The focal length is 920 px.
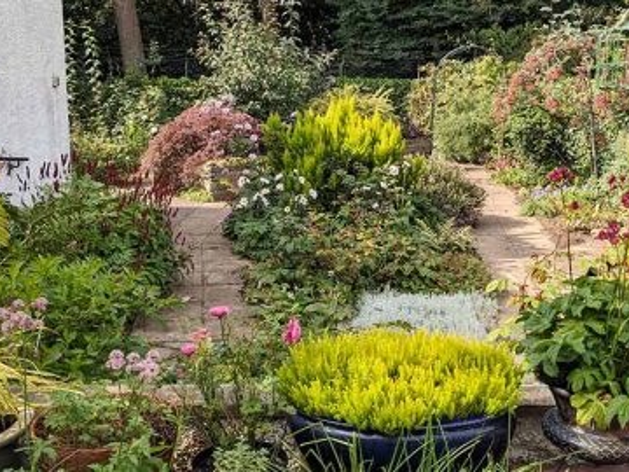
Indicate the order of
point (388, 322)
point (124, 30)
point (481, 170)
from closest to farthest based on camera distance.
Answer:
point (388, 322) → point (481, 170) → point (124, 30)

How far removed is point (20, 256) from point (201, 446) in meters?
2.18

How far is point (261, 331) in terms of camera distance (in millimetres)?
4678

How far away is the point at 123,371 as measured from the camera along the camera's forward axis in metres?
4.16

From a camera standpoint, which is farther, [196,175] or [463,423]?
[196,175]

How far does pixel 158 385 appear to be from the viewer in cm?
382

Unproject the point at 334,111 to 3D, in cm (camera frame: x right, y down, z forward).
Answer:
(17, -106, 778)

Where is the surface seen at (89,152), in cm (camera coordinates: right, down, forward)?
(-273, -101, 1127)

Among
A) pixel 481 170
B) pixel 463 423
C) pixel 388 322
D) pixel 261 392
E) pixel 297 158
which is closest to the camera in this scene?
pixel 463 423

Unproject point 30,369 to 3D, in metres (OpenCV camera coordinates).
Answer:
(-1.19, 0.56, 3.87)

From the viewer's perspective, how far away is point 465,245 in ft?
22.4

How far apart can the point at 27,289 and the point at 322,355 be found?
1691mm

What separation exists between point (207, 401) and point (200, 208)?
5965 mm

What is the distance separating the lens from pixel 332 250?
6011 mm

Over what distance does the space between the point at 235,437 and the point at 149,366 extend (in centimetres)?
45

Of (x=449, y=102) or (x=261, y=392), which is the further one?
(x=449, y=102)

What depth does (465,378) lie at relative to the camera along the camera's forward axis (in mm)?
3065

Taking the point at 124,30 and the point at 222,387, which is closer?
the point at 222,387

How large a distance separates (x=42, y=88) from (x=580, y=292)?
552 centimetres

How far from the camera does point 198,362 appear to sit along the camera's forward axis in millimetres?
3361

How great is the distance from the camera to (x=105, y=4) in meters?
18.1

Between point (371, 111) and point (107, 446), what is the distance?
9.37 m

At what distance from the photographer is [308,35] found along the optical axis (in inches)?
796
